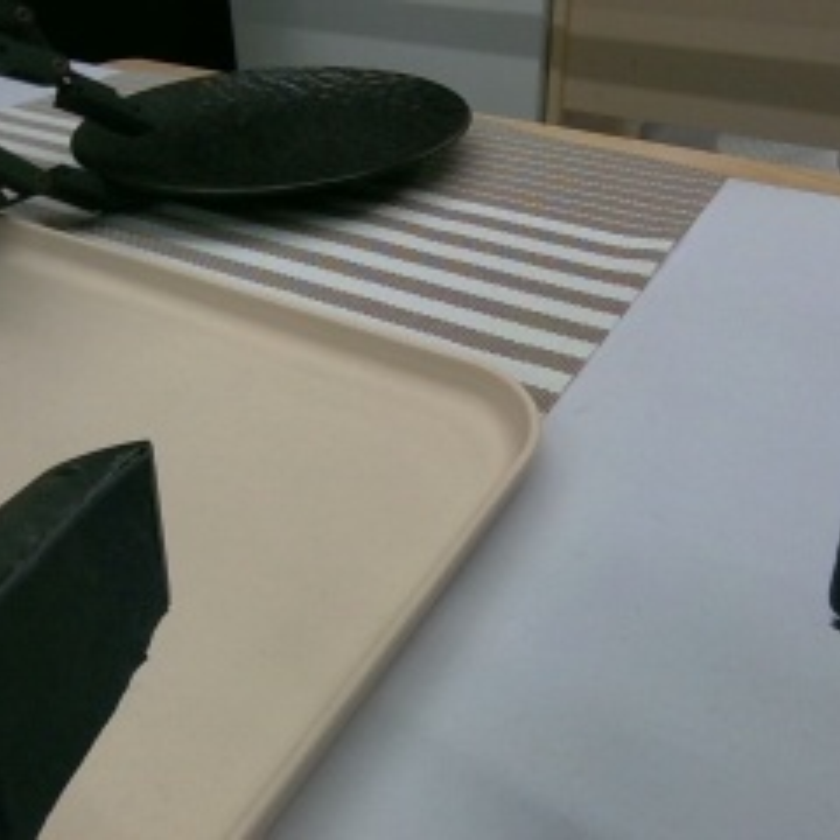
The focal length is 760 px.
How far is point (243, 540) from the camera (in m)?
0.194
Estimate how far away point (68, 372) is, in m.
0.255
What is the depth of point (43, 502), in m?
0.074
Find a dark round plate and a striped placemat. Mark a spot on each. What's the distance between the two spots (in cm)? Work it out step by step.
Dark round plate: pixel (292, 131), depth ≈ 43.0 cm
Striped placemat: pixel (491, 257), depth ≈ 32.1 cm
Offset across the image ≈ 14.1 cm
Depth offset = 43.0 − 32.1 = 10.9 cm
Total distance = √(offset across the image² + depth offset²) = √(14.1² + 10.9²) = 17.8 cm
